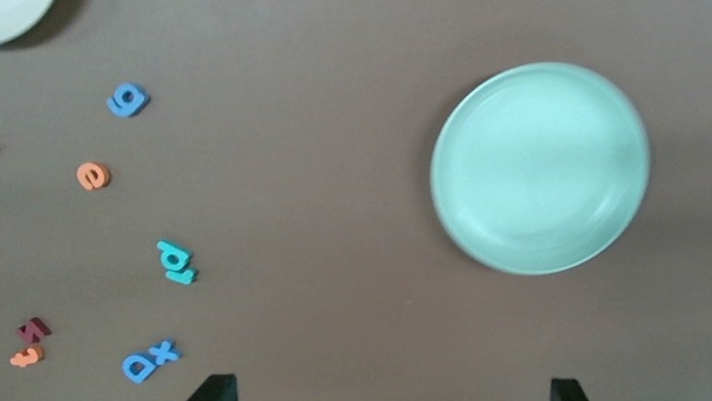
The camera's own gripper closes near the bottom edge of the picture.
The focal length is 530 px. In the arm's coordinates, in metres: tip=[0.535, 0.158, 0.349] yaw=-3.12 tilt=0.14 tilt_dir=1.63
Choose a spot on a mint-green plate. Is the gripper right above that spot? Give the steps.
Mint-green plate: pixel (542, 159)
Where the gripper would land: (416, 164)
Error right in the picture ≈ 0.120 m
Error up in the picture ≈ 0.003 m
Picture right, in the arm's axes = (cos(yaw), sin(yaw)) = (cos(-3.12), sin(-3.12)) = (-1.000, -0.022)
Picture up, in the arm's axes = (-sin(yaw), cos(yaw)) = (0.022, -1.000)
Move = error right × picture right + error up × picture up = 0.120 × (-1.000, -0.022) + 0.003 × (0.022, -1.000) = (-0.120, -0.006) m
New position = tip + move = (0.535, 0.158) + (-0.120, -0.006) = (0.415, 0.152) m
Distance to move = √((-0.120)² + (-0.006)²) = 0.120 m
Lined up (within 0.02 m)? 0.120 ≥ 0.02, so no
